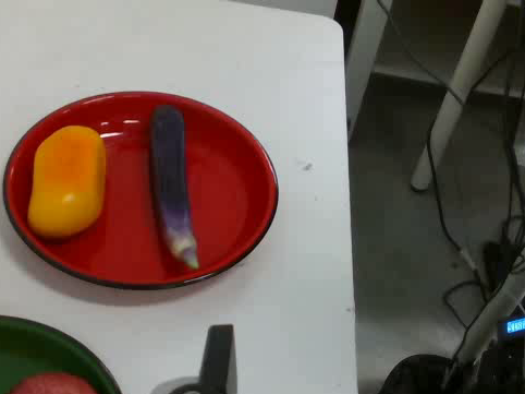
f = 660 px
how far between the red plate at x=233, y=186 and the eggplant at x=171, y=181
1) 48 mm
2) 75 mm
2
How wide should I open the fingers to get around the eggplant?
33 mm
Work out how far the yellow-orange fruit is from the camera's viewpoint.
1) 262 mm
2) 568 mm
2
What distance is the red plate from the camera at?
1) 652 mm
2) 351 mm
1
